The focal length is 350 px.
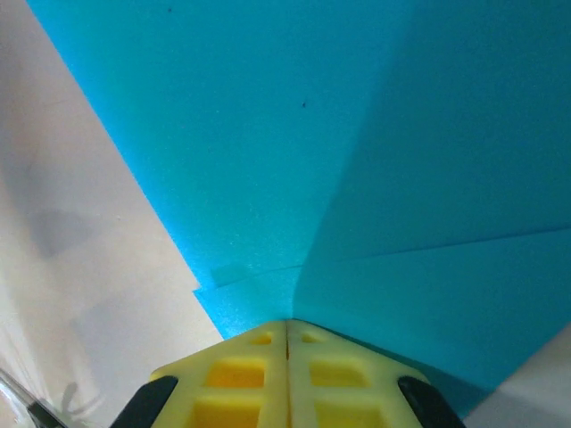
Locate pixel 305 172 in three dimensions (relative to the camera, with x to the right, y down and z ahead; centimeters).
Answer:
(0.4, -0.8, 7.1)

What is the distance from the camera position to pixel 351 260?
7.3 cm

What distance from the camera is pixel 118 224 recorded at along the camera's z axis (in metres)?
0.13

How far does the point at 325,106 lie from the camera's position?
0.06m

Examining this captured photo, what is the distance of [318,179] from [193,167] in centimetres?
3.6

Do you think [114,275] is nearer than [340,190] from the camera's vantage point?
No

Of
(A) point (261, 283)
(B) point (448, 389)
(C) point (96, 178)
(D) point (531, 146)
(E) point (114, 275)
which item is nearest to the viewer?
(D) point (531, 146)

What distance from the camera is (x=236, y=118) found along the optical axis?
75 mm

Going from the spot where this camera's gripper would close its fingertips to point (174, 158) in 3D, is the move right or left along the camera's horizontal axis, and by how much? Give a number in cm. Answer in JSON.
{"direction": "left", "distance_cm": 3.0}

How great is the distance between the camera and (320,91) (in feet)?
0.20

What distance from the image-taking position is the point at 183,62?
0.254 ft

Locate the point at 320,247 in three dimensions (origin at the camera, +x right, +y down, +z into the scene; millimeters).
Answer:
(8, 7, 76)

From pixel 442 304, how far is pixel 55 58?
0.422 feet

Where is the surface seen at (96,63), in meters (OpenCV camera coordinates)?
(-0.052, -0.042, 0.096)

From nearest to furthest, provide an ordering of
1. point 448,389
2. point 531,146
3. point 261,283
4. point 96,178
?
point 531,146 < point 448,389 < point 261,283 < point 96,178

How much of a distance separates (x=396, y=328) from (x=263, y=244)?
0.04m

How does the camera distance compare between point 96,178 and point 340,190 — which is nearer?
point 340,190

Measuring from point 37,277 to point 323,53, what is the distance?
23.2 cm

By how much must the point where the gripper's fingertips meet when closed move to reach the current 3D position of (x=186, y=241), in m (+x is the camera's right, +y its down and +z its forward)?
(-0.031, -0.026, 0.011)

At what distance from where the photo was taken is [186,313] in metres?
0.12

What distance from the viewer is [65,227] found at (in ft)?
0.52

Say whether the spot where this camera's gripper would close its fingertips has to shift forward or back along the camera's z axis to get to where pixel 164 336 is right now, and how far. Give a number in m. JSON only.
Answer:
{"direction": "forward", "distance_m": 0.047}

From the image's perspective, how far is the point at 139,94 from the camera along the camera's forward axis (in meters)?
0.09

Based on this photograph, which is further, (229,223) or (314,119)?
(229,223)

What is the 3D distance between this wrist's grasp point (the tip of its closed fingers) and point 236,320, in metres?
0.02
